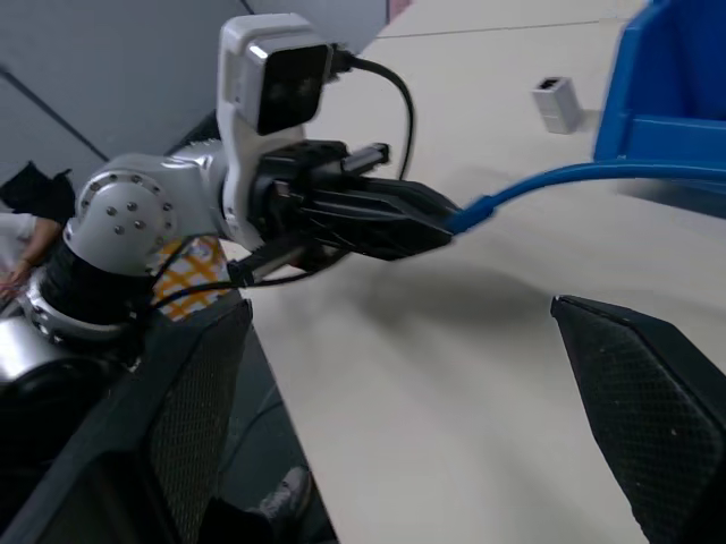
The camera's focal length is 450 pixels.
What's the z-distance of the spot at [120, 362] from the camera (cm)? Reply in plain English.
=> In camera coordinates, the spot at [120, 362] has a depth of 30.2 cm.
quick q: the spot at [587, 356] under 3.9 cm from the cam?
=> No
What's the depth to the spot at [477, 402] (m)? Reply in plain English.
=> In camera coordinates, the spot at [477, 402] has a depth of 0.221 m.
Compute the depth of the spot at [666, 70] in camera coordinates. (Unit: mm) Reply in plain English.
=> In camera coordinates, the spot at [666, 70] has a depth of 211 mm.
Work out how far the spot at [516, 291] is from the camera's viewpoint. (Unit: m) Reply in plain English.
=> The estimated depth of the spot at [516, 291] from the camera is 0.247 m.
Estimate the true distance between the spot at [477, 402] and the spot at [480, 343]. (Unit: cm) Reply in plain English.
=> Straight-line distance, the spot at [477, 402] to the spot at [480, 343]: 3.3 cm.
